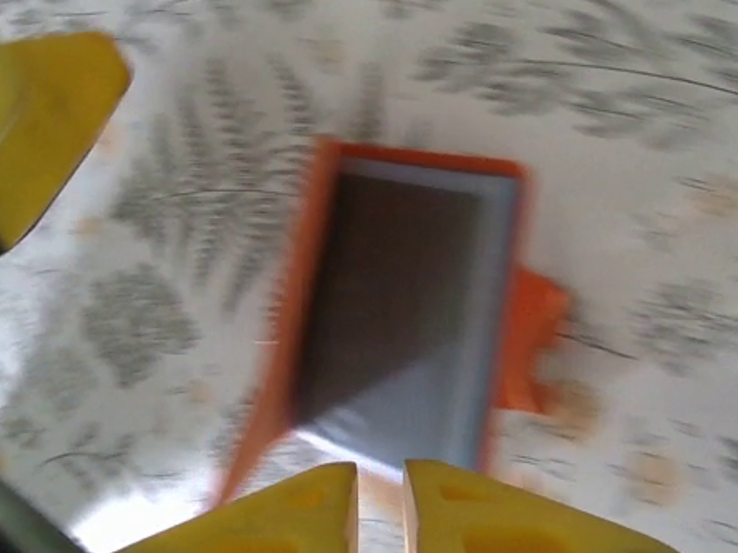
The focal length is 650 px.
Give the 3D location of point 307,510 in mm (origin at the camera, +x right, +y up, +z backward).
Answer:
(-7, -27, -76)

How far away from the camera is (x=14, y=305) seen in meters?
0.339

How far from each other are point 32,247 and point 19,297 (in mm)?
29

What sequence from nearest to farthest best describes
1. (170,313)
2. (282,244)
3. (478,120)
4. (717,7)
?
(717,7) < (478,120) < (282,244) < (170,313)

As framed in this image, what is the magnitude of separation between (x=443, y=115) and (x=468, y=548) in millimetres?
150

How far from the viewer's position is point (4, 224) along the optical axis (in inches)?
7.03

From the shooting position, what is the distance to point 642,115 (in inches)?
6.57

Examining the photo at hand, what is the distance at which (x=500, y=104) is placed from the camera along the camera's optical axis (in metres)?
0.188

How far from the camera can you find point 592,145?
175mm

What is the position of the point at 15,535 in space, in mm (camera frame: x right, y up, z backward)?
(-185, -135, -345)

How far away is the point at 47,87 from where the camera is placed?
0.552 feet

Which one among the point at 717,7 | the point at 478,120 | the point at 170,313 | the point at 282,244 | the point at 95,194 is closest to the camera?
the point at 717,7

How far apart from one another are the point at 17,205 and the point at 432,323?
0.398ft

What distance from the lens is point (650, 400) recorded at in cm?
17.2

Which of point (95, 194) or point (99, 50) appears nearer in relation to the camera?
point (99, 50)

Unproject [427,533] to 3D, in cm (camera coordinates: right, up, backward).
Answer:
(0.6, -2.8, -7.1)

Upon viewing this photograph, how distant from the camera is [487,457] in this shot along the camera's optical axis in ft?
0.646

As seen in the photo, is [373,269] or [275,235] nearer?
[373,269]

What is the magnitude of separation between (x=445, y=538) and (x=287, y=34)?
0.199 meters

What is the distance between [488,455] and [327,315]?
0.066 metres

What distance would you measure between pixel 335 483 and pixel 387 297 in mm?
120

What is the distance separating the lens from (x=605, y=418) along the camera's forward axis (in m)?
0.178

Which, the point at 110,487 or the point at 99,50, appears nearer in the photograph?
the point at 99,50
